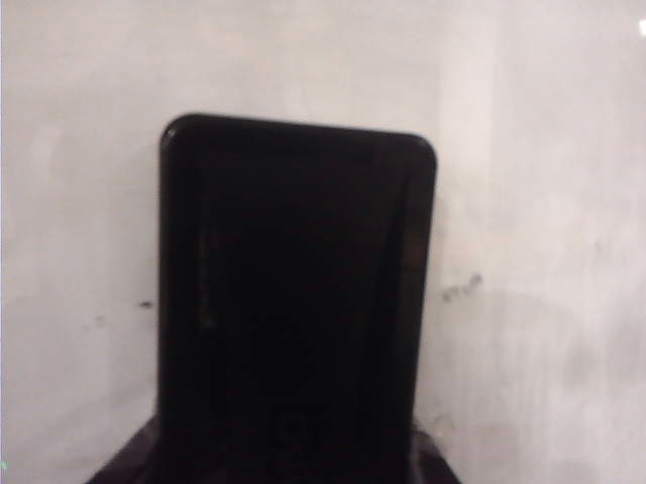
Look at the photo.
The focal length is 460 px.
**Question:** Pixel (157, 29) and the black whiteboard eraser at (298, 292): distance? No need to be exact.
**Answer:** approx 6 cm

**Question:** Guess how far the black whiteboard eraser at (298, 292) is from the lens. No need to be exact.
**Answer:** Around 10 cm.

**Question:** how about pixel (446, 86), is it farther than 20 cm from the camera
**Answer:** nope

